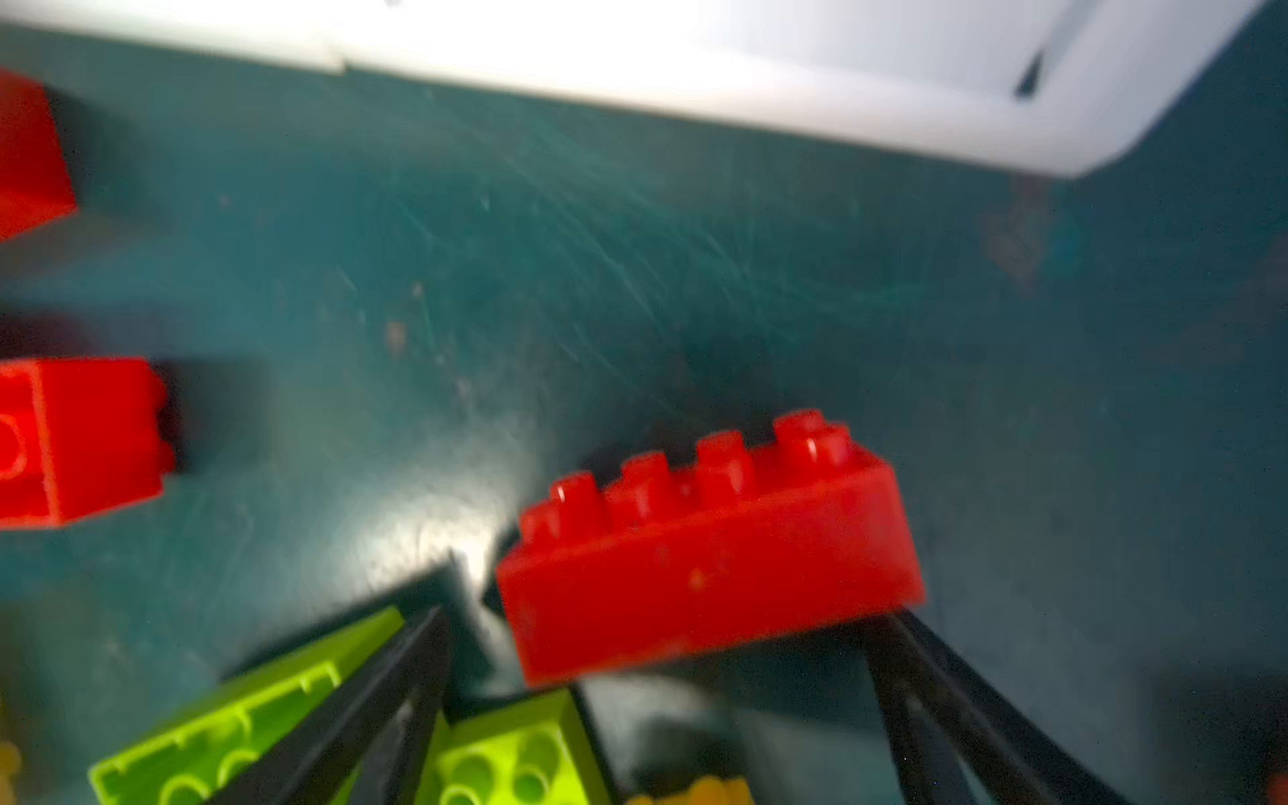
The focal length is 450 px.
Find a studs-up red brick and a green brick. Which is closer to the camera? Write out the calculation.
Studs-up red brick: at (758, 543), depth ~ 7.1 cm
Green brick: at (185, 761), depth ~ 9.8 cm
Compare the depths: 7.1 < 9.8
Closer: studs-up red brick
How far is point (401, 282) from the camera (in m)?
0.11
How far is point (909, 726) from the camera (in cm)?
8.2
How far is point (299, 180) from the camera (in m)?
0.11
